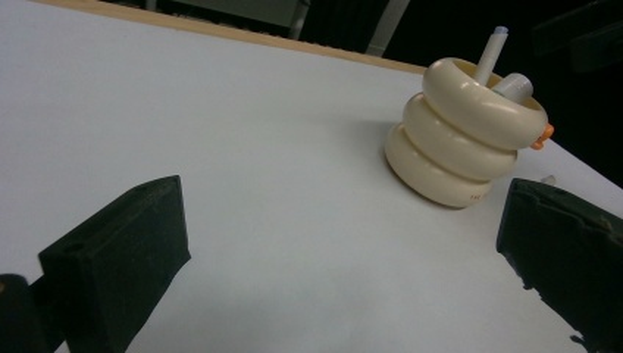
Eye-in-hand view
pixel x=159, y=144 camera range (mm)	210
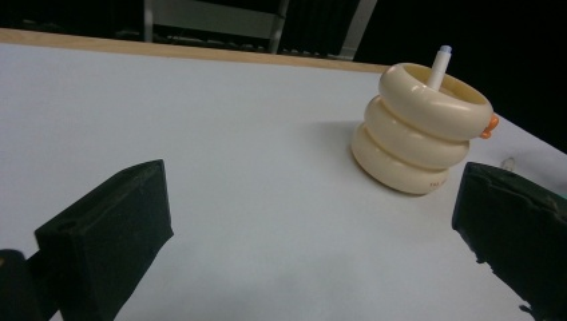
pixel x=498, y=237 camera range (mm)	70
